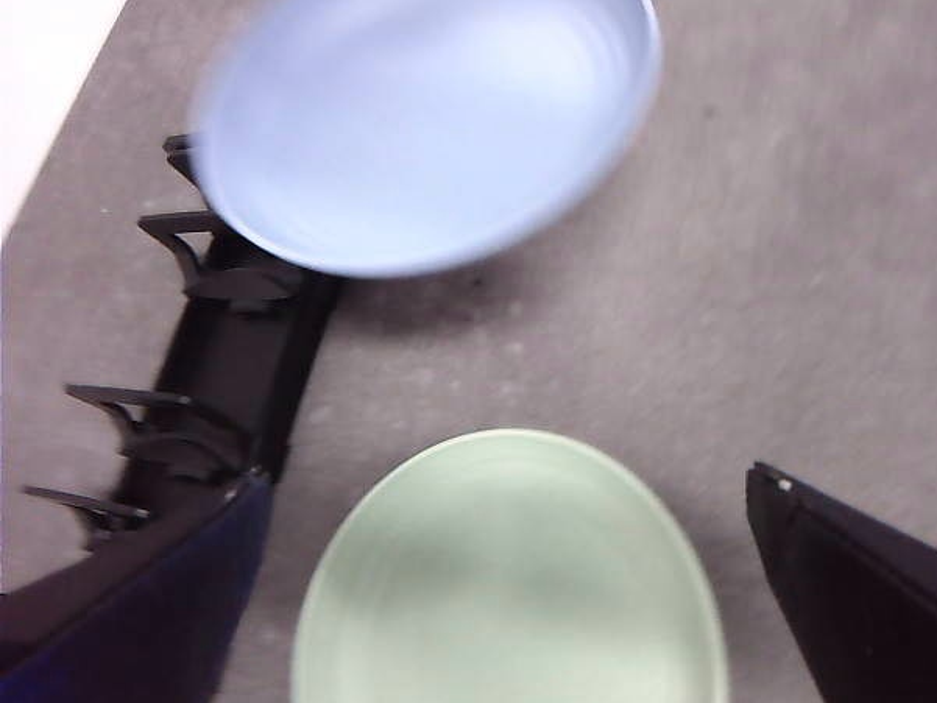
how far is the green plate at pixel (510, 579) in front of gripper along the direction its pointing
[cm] 16.1 centimetres.
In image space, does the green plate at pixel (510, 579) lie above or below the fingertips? Below.
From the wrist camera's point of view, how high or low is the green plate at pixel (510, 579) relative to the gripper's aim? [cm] Down by 14.9 centimetres.
